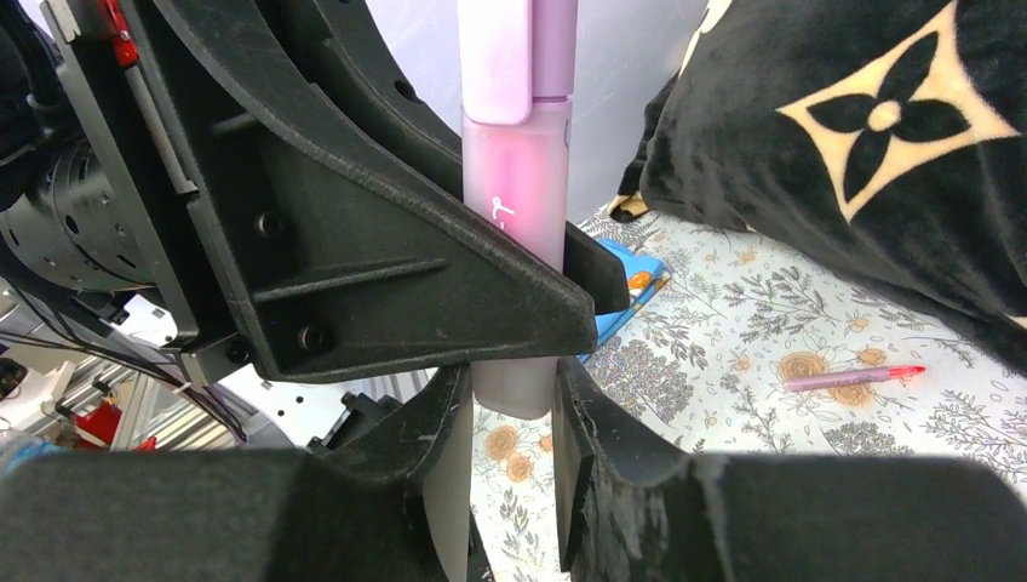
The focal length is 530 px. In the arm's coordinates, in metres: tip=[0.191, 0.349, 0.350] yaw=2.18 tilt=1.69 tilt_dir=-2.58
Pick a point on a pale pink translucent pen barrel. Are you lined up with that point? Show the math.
Pale pink translucent pen barrel: at (515, 182)
Going straight down, the gripper lands at: (515, 361)
Error right in the image ≈ 0.025 m
Error up in the image ≈ -0.001 m
Image right, in the arm's axes = (cos(yaw), sin(yaw)) = (cos(2.18), sin(2.18)) = (-0.572, 0.820)
Image up, in the arm's axes = (-sin(yaw), cos(yaw)) = (-0.820, -0.572)
Move = error right * image right + error up * image up = 0.025 * (-0.572, 0.820) + (-0.001) * (-0.820, -0.572) = (-0.013, 0.021) m
Target = tip + move = (0.191, 0.349) + (-0.013, 0.021) = (0.178, 0.370) m
Length of the move = sqrt((-0.013)^2 + 0.021^2) = 0.025 m
Lined up (within 0.02 m)? 0.025 >= 0.02, so no
